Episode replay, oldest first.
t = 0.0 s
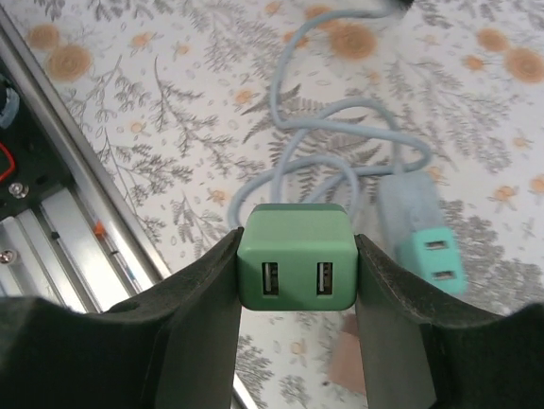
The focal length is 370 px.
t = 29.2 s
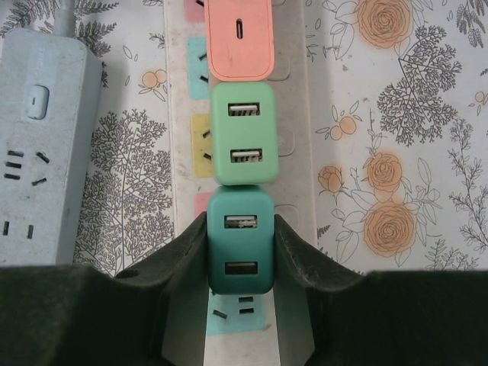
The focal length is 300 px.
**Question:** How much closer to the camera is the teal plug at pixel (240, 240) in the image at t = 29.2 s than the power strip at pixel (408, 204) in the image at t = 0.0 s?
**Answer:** 167 mm

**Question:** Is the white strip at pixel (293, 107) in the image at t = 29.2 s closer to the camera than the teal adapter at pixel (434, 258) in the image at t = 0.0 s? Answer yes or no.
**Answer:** yes

